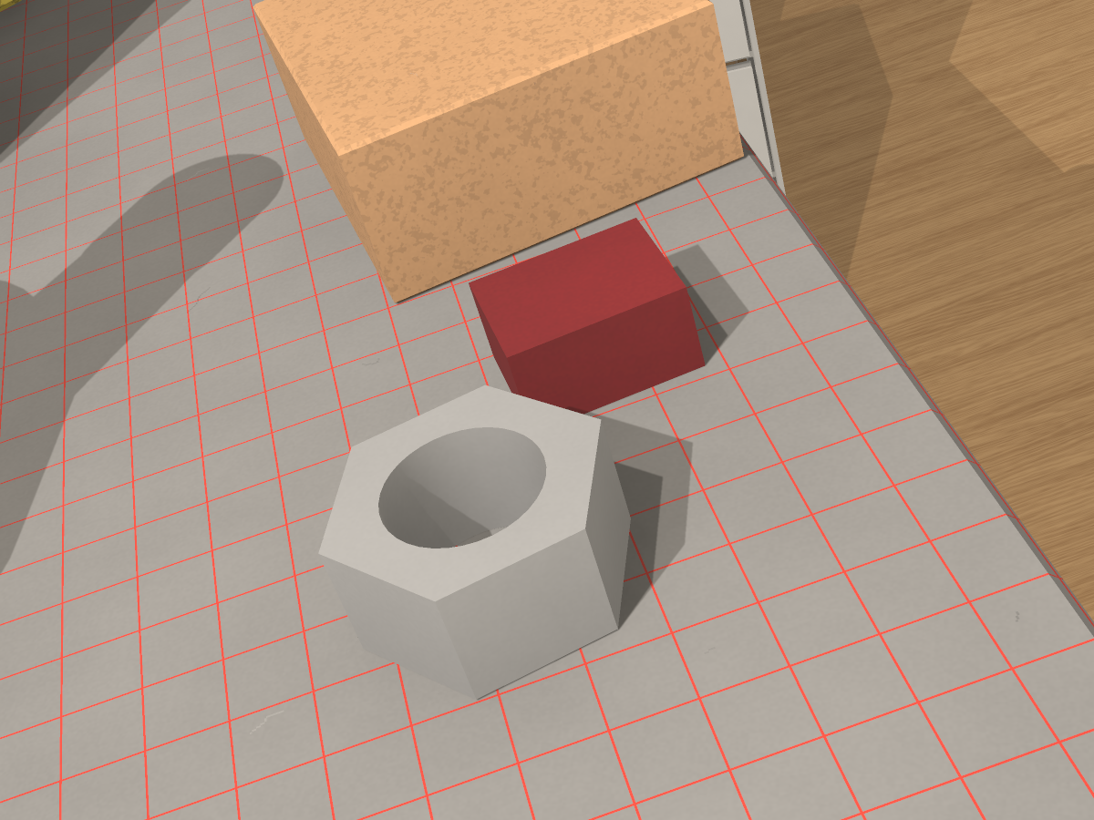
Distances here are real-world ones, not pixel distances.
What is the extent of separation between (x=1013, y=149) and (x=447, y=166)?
1613 millimetres

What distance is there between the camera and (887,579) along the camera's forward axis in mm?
227

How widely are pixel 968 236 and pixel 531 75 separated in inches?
58.30

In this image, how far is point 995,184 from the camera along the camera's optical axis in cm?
175.9

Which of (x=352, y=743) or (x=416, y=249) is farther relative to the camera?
(x=416, y=249)

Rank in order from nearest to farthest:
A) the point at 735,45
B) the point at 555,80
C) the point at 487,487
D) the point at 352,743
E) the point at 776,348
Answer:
the point at 352,743 → the point at 487,487 → the point at 776,348 → the point at 555,80 → the point at 735,45

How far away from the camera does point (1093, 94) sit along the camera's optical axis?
184.4cm

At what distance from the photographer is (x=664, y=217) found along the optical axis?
30.9 centimetres

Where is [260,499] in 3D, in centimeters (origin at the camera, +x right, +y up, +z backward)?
(-4.8, -1.5, -27.5)

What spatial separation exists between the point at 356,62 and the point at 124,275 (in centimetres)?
7.1

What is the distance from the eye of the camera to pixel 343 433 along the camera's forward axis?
0.283m

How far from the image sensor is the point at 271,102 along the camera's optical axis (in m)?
0.388

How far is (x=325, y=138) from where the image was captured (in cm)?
30.2

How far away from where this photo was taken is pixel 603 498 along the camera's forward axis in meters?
0.232

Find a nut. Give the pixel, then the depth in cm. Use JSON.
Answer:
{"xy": [500, 579], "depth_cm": 21.8}

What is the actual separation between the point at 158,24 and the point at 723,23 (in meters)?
0.947

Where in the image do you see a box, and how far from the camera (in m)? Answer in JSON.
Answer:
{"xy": [498, 117], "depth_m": 0.295}

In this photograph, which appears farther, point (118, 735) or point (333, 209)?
point (333, 209)

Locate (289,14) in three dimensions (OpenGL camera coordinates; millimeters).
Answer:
(-53, 82, -339)
